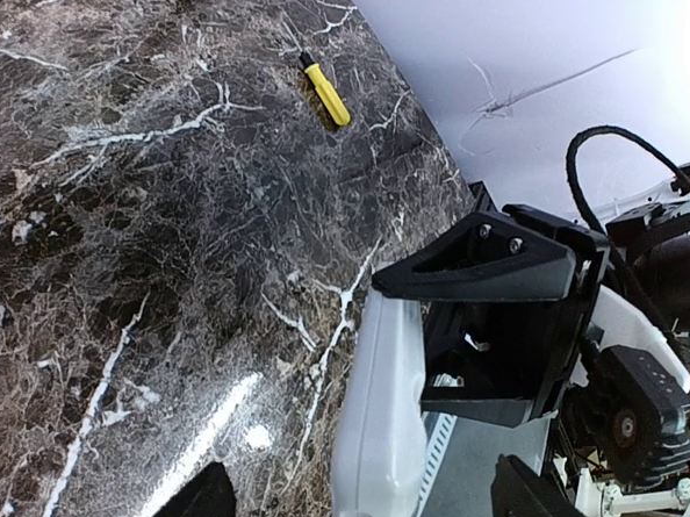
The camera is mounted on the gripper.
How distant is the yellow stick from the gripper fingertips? ~16.8 inches
